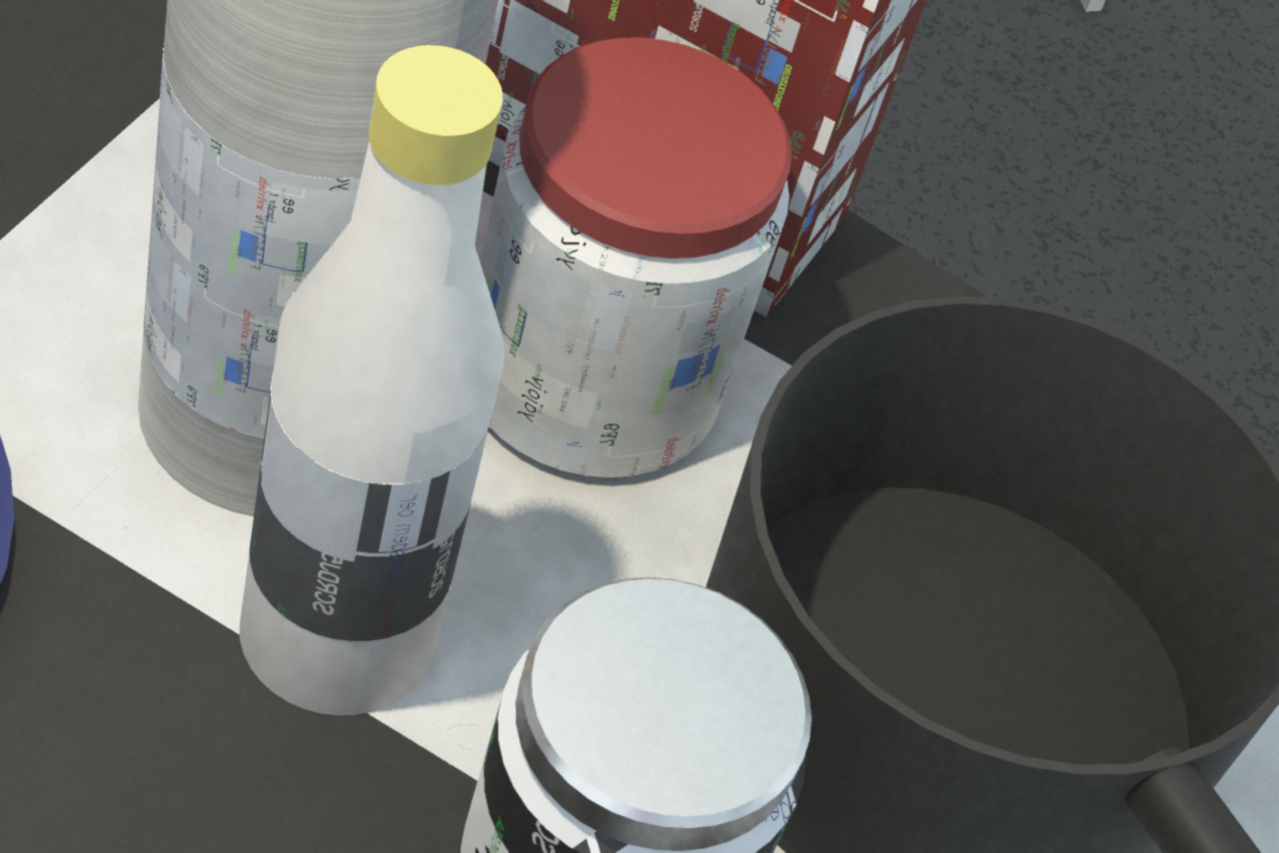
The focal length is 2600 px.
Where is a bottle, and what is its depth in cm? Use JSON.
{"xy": [380, 407], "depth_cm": 66.5}
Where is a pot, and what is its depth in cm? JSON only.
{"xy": [1010, 584], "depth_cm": 85.0}
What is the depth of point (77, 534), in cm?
79.7
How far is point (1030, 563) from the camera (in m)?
0.858
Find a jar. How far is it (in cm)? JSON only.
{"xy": [644, 730], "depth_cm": 62.0}
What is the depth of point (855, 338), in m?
0.787
